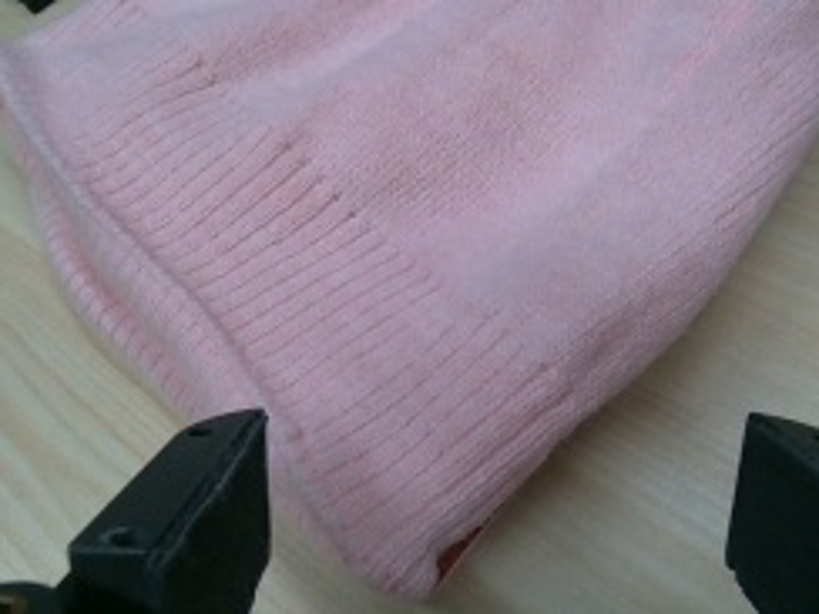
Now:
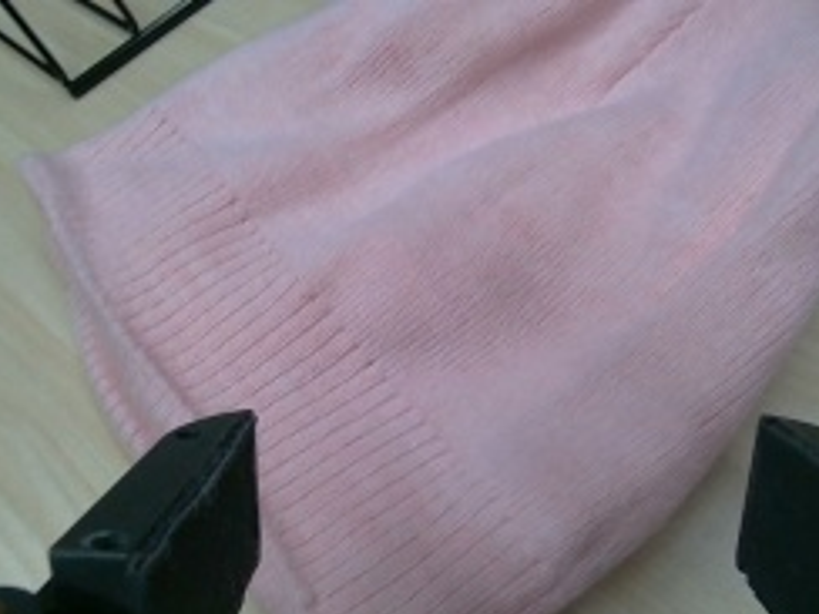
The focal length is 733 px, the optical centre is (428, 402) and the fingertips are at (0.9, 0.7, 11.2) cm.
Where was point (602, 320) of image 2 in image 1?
[601, 146]
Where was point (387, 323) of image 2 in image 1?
[370, 168]
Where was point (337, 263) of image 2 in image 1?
[313, 109]
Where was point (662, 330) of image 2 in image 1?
[669, 134]
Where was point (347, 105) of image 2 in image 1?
out of view
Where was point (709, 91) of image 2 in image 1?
out of view
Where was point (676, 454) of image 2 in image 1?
[691, 249]
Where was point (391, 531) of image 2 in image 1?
[382, 364]
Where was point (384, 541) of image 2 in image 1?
[375, 374]
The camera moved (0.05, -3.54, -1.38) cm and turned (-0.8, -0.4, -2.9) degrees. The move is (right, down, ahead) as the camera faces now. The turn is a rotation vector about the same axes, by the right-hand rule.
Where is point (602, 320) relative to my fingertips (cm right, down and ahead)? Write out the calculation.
Match in image 1: (601, 146)
Lens distortion: small
With the camera's turn undone = (601, 146) rotated by (0.8, 0.4, 2.9) degrees = (620, 143)
Disparity in y = 143 − 320 = -177 px
Pixels from centre = 143 − 402 = -259 px
Depth = (focal length × move down − pixels from centre × move ahead) / disparity = (733 × (-3.54) − (-259) × (-1.38)) / (-177) = (-2594.82 − 357.42) / (-177) = -2952.24 / (-177) = 16.7 cm
Right of the camera = (x − centre x) × depth / focal length = (602 − 428) × 16.7 / 733 = 4.0 cm
Down from the camera = (y − centre y) × depth / focal length = (320 − 402) × 16.7 / 733 = -1.9 cm
Offset = (right, down, depth) − fingertips = (4.0, -1.9, 16.7) − (0.9, 0.7, 11.2) = (3.1, -2.6, 5.5) cm
Is that point where the fingertips would close? no
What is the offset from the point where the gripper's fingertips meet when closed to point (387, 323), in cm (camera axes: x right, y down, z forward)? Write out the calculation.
Match in image 1: (370, 168)
Lens distortion: small
With the camera's turn undone = (370, 168) rotated by (0.8, 0.4, 2.9) degrees = (387, 154)
Disparity in y = 154 − 323 = -169 px
Pixels from centre = 154 − 402 = -248 px
Depth = (focal length × move down − pixels from centre × move ahead) / disparity = (733 × (-3.54) − (-248) × (-1.38)) / (-169) = (-2594.82 − 342.24) / (-169) = -2937.06 / (-169) = 17.4 cm
Right of the camera = (x − centre x) × depth / focal length = (387 − 428) × 17.4 / 733 = -1.0 cm
Down from the camera = (y − centre y) × depth / focal length = (323 − 402) × 17.4 / 733 = -1.9 cm
Offset = (right, down, depth) − fingertips = (-1.0, -1.9, 17.4) − (0.9, 0.7, 11.2) = (-1.9, -2.6, 6.2) cm
Is that point where the fingertips would close? no
